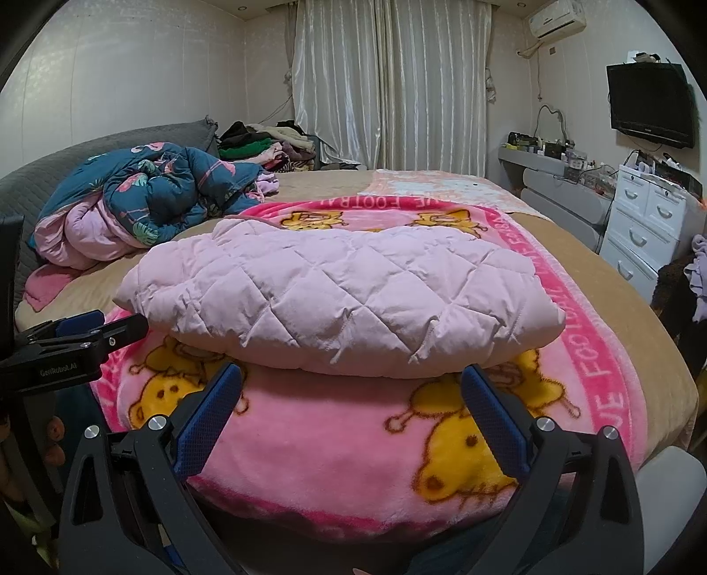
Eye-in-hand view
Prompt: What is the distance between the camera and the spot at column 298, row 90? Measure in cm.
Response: 233.0

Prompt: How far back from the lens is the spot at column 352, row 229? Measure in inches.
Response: 28.5

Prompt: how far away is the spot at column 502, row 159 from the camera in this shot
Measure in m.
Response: 2.450

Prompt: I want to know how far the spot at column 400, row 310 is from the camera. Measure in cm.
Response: 25.0

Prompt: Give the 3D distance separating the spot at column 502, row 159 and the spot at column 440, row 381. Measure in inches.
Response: 122.9

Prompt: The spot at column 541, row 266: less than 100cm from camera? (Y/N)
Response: Y.

